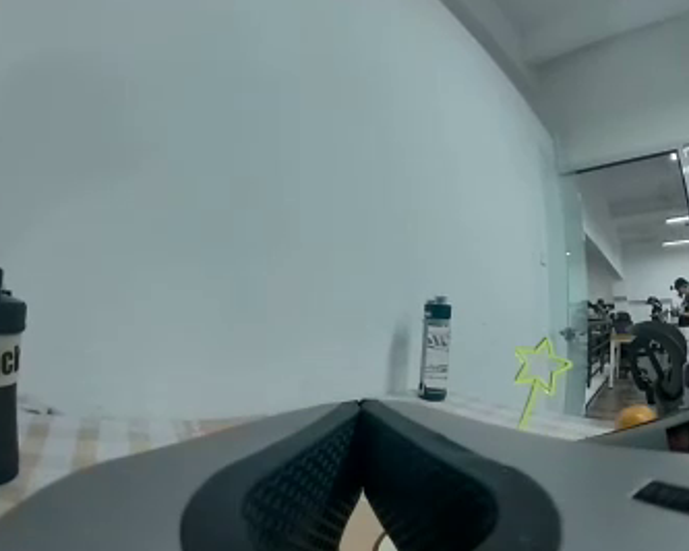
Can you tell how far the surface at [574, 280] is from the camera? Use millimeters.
1953 millimeters
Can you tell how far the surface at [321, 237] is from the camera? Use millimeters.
687 millimeters
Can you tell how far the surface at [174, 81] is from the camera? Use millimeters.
488 millimeters
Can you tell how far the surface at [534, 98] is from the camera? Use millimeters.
2295 millimeters
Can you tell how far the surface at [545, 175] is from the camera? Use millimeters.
1782 millimeters
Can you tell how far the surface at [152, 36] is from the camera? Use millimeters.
452 millimeters
